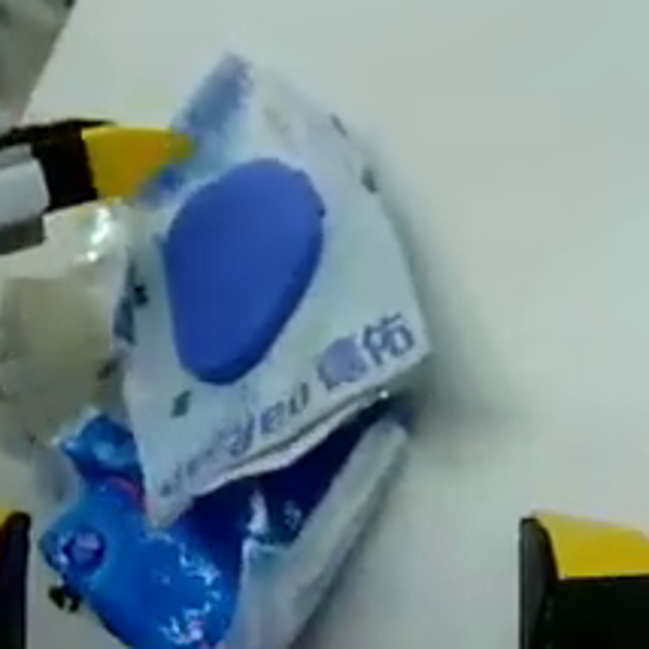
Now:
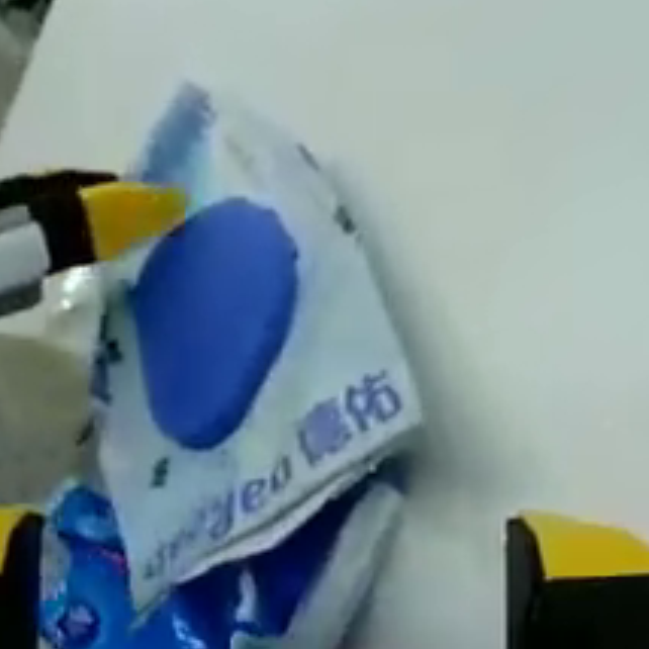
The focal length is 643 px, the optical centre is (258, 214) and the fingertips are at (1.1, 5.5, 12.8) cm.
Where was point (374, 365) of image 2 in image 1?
[390, 308]
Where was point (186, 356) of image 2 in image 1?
[211, 298]
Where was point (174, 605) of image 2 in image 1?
[183, 528]
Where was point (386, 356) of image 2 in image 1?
[402, 300]
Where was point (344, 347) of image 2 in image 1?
[363, 292]
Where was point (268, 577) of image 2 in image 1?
[277, 500]
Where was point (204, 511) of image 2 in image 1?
[224, 432]
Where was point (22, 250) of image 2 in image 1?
[21, 186]
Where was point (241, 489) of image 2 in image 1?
[260, 414]
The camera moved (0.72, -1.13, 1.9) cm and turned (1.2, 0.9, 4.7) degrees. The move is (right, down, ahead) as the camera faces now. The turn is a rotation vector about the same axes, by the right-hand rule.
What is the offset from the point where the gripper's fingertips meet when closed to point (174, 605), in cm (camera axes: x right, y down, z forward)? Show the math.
Same point in image 1: (183, 528)
Lens distortion: too large to triangulate
Estimated depth ≈ 17.0 cm
Right of the camera ≈ -2.6 cm
Down from the camera ≈ 12.0 cm
Offset = (right, down, depth) − fingertips = (-2.6, 12.0, 17.0) − (1.1, 5.5, 12.8) = (-3.7, 6.5, 4.2) cm
Is that point where the fingertips would close? no
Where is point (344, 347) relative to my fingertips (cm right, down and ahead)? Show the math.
Same point in image 1: (363, 292)
Lens distortion: small
With the camera's turn undone = (363, 292) rotated by (-1.2, -0.9, -4.7) degrees = (360, 297)
Shift in y = 297 − 347 = -50 px
Pixels from centre = 297 − 214 = 83 px
Depth = (focal length × move down − pixels from centre × move ahead) ÷ shift = (643 × (-1.13) − 83 × 1.9) ÷ (-50) = (-726.59 − 157.7) ÷ (-50) = -884.29 ÷ (-50) = 17.7 cm
Right of the camera = (x − centre x) × depth ÷ focal length = (344 − 258) × 17.7 ÷ 643 = 2.4 cm
Down from the camera = (y − centre y) × depth ÷ focal length = (347 − 214) × 17.7 ÷ 643 = 3.7 cm
Offset = (right, down, depth) − fingertips = (2.4, 3.7, 17.7) − (1.1, 5.5, 12.8) = (1.3, -1.8, 4.9) cm
Is that point where the fingertips would close? no
